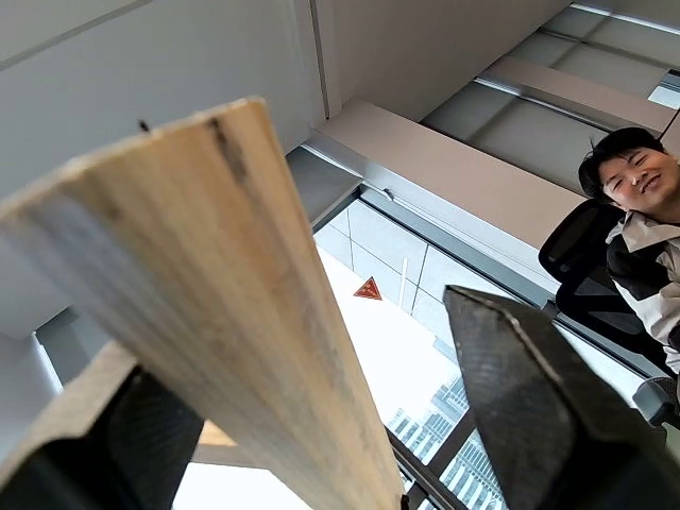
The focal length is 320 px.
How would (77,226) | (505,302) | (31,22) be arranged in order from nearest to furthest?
1. (77,226)
2. (505,302)
3. (31,22)

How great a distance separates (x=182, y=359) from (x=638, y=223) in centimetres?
126.0

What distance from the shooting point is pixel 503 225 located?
65.08 inches

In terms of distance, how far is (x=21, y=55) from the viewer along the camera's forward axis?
988 millimetres

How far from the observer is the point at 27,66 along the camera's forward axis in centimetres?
101.5

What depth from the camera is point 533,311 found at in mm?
70

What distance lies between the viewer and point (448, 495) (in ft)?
4.073

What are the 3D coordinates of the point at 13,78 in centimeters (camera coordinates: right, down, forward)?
(-105.2, -63.4, 100.7)

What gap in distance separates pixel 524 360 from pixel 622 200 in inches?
46.92

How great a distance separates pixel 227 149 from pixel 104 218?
0.93 inches

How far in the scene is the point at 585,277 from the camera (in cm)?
120.1

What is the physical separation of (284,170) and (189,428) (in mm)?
61

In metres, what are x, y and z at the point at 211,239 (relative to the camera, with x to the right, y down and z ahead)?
(-0.024, -0.007, 0.060)

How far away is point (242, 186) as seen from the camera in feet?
0.206

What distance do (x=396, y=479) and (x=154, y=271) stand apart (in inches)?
6.52

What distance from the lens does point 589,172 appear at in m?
0.981

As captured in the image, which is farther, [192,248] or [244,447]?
[244,447]

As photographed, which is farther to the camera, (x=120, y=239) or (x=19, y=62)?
(x=19, y=62)

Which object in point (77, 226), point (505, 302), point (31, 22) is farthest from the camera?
point (31, 22)

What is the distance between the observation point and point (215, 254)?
61mm

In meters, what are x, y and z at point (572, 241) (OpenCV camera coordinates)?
(0.874, -0.123, 1.217)

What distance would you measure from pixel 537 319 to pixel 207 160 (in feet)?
0.236
